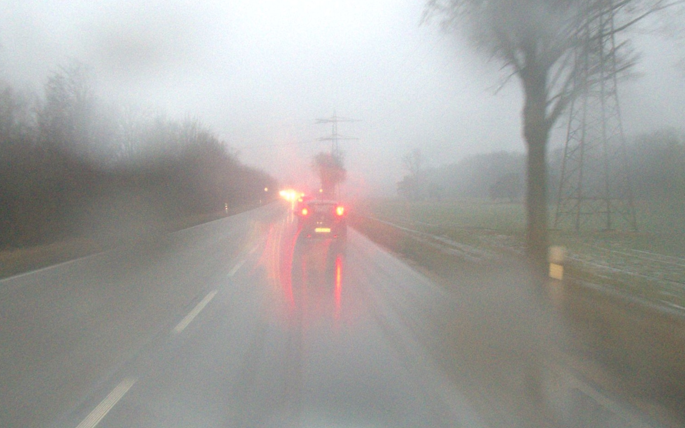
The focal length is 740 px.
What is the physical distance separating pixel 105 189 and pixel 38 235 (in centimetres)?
885

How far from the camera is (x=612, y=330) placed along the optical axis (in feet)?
28.4

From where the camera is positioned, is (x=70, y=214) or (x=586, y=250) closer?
(x=586, y=250)

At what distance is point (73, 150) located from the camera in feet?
113

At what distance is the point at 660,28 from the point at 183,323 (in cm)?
1419

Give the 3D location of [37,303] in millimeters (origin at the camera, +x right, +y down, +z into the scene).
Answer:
(-4227, 1186, 10227)

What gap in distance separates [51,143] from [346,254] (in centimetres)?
1868

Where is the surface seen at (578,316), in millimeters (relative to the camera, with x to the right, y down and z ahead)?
(3041, 1260, 9739)

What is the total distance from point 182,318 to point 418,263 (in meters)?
9.98

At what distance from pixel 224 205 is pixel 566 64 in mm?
45118

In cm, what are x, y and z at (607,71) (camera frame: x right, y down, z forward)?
(597, -306, 1690)

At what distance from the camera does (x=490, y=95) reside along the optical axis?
1893 centimetres

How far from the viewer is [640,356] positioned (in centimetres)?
747

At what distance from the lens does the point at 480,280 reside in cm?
1420

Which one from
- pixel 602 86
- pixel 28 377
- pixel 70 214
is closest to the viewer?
pixel 28 377

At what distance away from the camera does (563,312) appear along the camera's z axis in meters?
10.0

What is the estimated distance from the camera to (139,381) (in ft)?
20.1

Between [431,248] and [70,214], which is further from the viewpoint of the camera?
[70,214]

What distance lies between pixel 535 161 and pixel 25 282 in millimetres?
11213

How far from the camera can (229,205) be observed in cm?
5968

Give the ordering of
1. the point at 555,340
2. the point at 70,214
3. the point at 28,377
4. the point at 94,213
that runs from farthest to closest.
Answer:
the point at 94,213 > the point at 70,214 > the point at 555,340 > the point at 28,377

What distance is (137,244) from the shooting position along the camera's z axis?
77.2 feet
